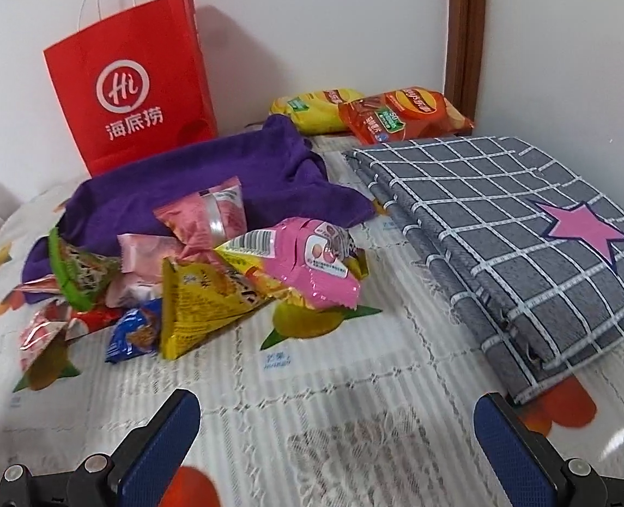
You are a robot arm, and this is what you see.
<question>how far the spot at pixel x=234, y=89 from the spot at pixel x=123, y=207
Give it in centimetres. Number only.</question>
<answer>30</answer>
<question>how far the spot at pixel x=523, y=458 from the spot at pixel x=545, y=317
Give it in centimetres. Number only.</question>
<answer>15</answer>
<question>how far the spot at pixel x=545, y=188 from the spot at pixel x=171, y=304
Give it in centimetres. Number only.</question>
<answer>39</answer>
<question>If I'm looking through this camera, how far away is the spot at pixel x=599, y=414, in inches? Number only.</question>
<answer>6</answer>
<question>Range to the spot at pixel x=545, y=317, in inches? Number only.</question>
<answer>7</answer>
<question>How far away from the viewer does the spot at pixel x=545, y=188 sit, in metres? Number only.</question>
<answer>0.31</answer>
